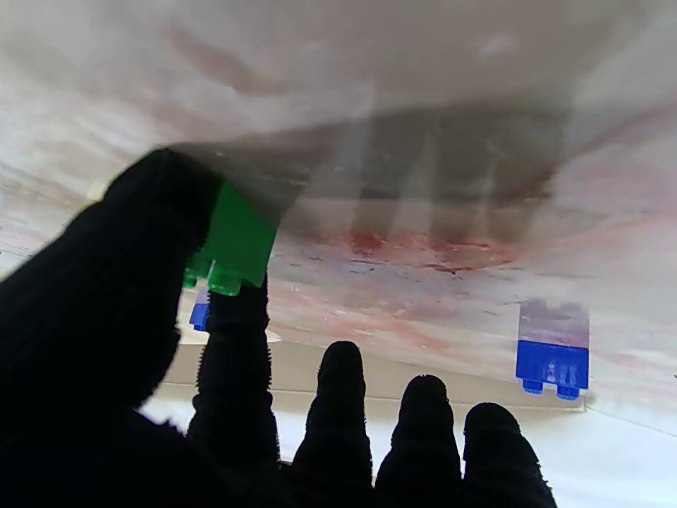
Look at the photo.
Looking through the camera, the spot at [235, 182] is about 9.5cm away.
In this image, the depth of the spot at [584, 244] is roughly 9.5cm.
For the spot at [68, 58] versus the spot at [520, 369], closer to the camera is the spot at [68, 58].
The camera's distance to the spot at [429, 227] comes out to 10.0cm.
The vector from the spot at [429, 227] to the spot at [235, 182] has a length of 5.0cm.
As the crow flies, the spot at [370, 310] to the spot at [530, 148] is 14.7cm.
